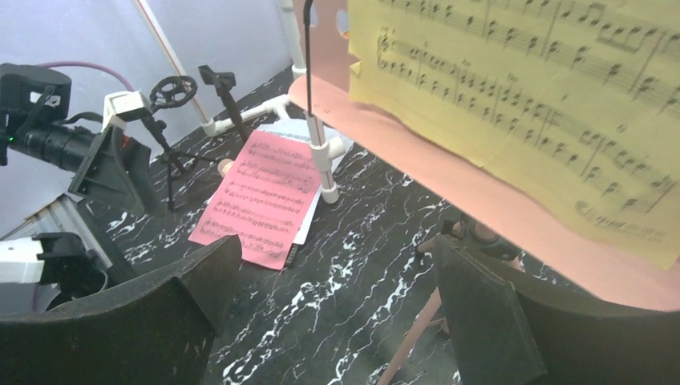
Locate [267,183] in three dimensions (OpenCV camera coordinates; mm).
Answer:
(-157, -27, 747)

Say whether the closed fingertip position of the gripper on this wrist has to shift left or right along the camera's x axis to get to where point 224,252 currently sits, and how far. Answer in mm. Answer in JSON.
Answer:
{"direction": "left", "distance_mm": 41}

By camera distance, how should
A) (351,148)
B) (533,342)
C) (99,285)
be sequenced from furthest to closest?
(351,148) > (99,285) > (533,342)

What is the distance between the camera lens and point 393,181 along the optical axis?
29.86 inches

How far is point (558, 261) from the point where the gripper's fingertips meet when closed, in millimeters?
106

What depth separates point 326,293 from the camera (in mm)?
622

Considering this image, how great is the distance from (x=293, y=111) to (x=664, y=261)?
88.1cm

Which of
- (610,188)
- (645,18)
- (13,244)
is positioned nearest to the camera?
(645,18)

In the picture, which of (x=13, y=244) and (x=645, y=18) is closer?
(x=645, y=18)

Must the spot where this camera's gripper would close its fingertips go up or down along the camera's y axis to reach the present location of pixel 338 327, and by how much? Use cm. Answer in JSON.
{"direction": "down", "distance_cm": 20.2}

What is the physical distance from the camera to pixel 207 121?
2.902 ft

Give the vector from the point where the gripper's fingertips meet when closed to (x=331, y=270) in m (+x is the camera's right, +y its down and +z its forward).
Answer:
(-0.015, 0.120, 0.499)

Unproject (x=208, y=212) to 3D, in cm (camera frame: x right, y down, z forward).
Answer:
(-27.6, 3.5, 72.2)

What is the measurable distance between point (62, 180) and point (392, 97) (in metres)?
0.933

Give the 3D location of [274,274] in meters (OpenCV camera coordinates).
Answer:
(-0.125, 0.149, 0.658)

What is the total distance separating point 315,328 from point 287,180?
0.312 metres

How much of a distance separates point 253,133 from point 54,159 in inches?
16.31

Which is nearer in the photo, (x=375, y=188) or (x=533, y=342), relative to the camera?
(x=533, y=342)

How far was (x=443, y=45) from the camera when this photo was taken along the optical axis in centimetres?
18.1

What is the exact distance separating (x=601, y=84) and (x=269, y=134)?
742 millimetres

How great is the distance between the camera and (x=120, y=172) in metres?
0.455

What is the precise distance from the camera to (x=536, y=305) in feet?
0.234

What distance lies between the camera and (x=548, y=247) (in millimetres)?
168

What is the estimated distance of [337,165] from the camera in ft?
2.636

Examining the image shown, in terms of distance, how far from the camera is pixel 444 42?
0.586 ft

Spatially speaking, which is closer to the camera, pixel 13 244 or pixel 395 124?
pixel 395 124

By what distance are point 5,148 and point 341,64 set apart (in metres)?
0.456
